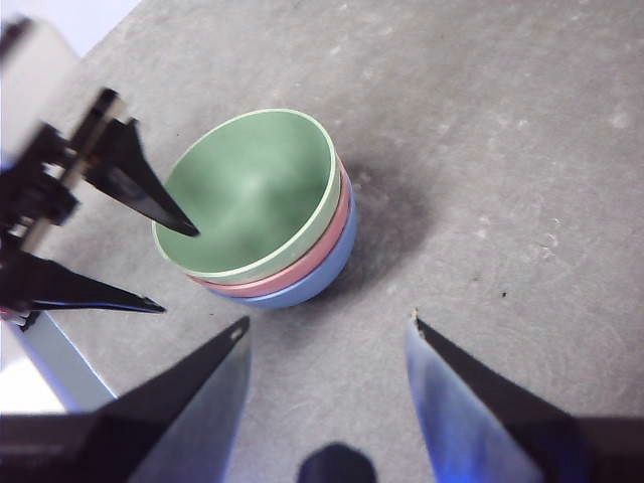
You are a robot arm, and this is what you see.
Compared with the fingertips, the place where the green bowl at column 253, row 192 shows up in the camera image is higher.
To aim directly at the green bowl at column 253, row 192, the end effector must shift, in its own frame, down.
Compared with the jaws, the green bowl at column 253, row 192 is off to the left.
